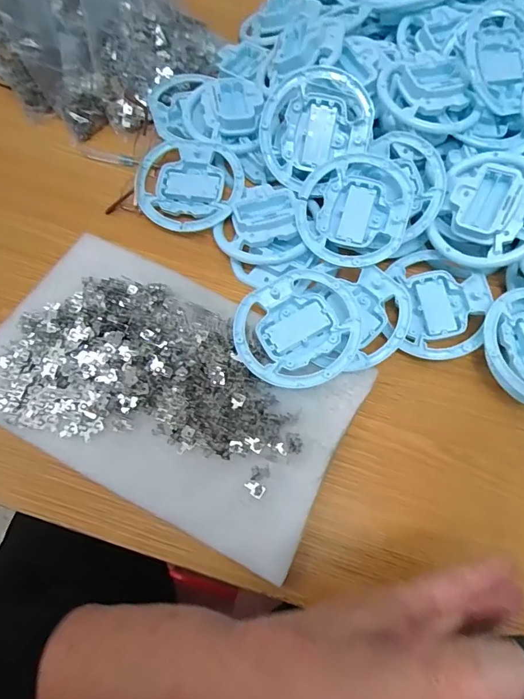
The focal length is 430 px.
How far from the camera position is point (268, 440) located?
0.346m

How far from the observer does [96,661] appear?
21.3cm

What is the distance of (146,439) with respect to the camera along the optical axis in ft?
1.151

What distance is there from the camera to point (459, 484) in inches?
13.73

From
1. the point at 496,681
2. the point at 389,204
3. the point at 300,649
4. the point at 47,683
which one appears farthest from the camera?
the point at 389,204

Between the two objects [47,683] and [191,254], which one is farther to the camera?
[191,254]

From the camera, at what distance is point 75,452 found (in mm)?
355

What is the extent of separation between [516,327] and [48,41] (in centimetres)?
53.3

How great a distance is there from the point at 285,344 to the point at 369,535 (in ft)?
0.544

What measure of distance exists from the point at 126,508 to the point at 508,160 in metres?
0.443

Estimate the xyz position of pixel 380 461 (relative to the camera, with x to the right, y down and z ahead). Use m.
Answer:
(0.099, 0.093, 0.355)

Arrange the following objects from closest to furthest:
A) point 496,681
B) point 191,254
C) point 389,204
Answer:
point 496,681, point 389,204, point 191,254

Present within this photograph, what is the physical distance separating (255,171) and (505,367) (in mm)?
311

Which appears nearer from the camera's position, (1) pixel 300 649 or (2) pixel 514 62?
(1) pixel 300 649

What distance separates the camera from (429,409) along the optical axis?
1.234ft

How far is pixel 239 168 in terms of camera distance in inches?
17.57

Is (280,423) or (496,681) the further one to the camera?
(280,423)

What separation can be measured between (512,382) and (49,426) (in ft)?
1.243

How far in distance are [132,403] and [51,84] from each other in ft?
1.215

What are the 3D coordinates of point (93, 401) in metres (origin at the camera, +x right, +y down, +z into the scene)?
(-0.140, 0.044, 0.365)

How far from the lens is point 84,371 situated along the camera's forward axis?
1.212ft

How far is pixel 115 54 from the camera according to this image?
1.568 feet

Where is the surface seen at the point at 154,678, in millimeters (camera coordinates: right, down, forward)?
(-51, 155, 201)
